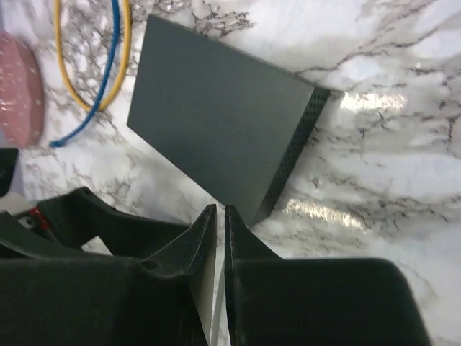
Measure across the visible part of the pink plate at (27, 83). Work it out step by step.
Real size ≈ 16.9 cm
Edge pixels: (22, 42), (22, 148)
Size in pixels = 148 - 42 = 106 px
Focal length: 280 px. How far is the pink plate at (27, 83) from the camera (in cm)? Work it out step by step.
Depth = focal length · real size / size in pixels = 280 · 16.9 / 106 = 44.6 cm
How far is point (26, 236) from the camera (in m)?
0.172
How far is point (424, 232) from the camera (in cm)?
15.1
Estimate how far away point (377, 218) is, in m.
0.164
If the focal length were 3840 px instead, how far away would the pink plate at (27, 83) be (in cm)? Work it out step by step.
Depth = focal length · real size / size in pixels = 3840 · 16.9 / 106 = 612.2 cm
